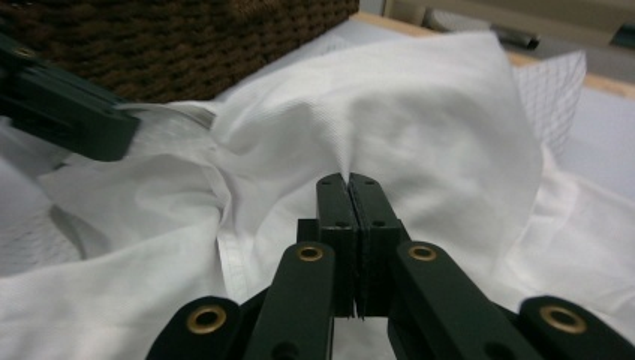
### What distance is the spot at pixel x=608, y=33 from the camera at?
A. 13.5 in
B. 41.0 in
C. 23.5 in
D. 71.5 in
B

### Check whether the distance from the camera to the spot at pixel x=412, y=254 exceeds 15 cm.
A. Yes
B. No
B

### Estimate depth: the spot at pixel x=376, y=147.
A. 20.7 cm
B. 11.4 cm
B

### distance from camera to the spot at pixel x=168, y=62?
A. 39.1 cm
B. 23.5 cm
B

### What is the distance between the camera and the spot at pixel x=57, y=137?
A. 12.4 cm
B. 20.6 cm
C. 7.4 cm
A

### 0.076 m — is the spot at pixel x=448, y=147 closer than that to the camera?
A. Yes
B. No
B

